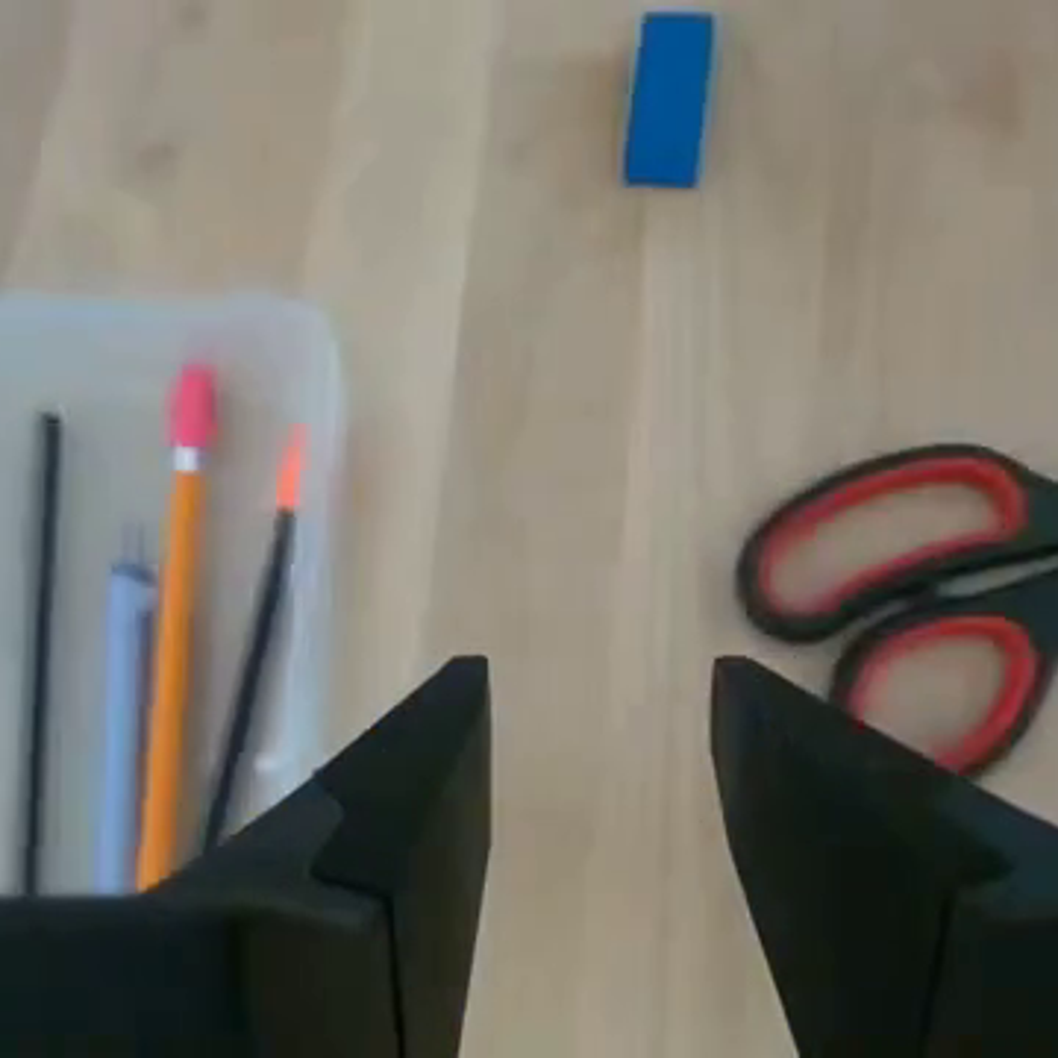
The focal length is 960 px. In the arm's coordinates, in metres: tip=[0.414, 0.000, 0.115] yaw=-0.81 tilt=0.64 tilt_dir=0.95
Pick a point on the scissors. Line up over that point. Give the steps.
Scissors: pixel (1041, 574)
Going straight down, the gripper lands at: (634, 757)
Offset right in the picture ≈ 0.092 m
Offset up in the picture ≈ 0.038 m
Picture right, in the arm's axes = (cos(yaw), sin(yaw)) = (cos(-0.81), sin(-0.81)) = (0.689, -0.724)
Picture up, in the arm's axes = (-sin(yaw), cos(yaw)) = (0.724, 0.689)
Move = offset right × picture right + offset up × picture up = 0.092 × (0.689, -0.724) + 0.038 × (0.724, 0.689) = (0.091, -0.040) m
New position = tip + move = (0.414, 0.000) + (0.091, -0.040) = (0.505, -0.040) m
Length of the move = √(0.091² + (-0.040)²) = 0.099 m
Lined up to begin with (within 0.02 m)? 0.099 ≥ 0.02, so no
